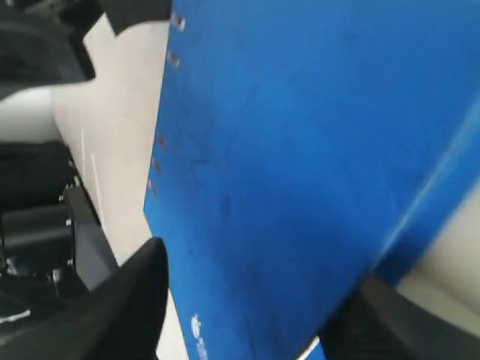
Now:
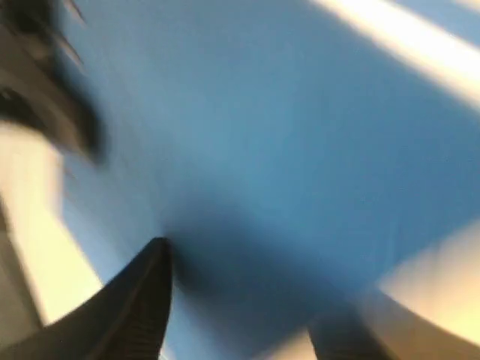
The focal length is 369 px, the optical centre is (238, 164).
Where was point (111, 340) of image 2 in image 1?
on the gripper
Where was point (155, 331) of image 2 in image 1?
on the gripper
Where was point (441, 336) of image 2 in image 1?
on the gripper
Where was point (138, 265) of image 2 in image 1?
on the gripper
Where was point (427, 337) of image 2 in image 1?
on the gripper
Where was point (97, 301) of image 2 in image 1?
on the gripper
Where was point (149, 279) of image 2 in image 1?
on the gripper
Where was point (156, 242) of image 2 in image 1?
on the gripper
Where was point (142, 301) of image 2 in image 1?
on the gripper
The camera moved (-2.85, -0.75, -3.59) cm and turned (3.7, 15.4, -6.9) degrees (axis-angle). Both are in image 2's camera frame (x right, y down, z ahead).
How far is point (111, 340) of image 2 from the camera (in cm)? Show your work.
Same point in image 1: it moves with the camera, so can't triangulate
Depth: about 6.5 cm
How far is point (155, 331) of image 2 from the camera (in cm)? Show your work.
Same point in image 1: it moves with the camera, so can't triangulate
Depth: about 9.8 cm
